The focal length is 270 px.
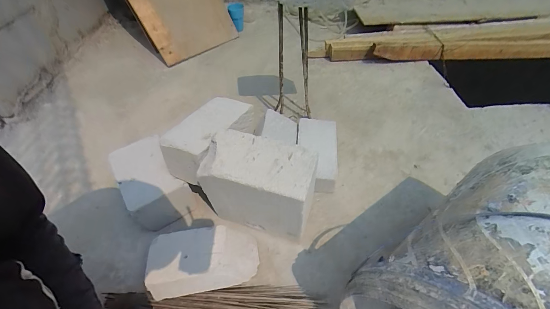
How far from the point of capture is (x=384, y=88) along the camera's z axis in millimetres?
895

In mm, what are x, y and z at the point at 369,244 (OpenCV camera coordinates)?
(198, 189, 565)

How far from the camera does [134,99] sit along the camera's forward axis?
1017 millimetres

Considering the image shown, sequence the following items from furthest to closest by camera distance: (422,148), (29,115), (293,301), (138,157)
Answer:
(29,115), (422,148), (138,157), (293,301)

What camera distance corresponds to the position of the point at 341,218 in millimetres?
614

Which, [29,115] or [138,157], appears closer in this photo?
[138,157]

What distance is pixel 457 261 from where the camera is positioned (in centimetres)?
28.1

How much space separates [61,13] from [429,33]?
1.501 meters

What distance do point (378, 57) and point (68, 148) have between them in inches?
42.56

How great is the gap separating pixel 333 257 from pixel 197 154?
1.145ft

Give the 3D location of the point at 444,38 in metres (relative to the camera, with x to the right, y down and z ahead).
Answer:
(0.643, -0.440, 1.020)

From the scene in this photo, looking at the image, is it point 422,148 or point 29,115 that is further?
point 29,115

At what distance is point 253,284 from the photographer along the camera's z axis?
52.7 centimetres

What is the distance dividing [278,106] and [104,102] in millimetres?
666

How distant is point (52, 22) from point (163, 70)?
1.547ft

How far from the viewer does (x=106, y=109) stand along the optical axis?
976 mm

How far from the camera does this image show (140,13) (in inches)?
45.57

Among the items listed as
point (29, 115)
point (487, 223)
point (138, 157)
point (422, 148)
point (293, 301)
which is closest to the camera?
point (487, 223)

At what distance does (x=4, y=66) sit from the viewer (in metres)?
0.893

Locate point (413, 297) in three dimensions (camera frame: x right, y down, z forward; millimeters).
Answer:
(132, 136, 256)

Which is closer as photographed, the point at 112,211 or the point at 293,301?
the point at 293,301

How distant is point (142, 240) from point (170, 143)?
0.788 ft

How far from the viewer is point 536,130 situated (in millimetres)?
741
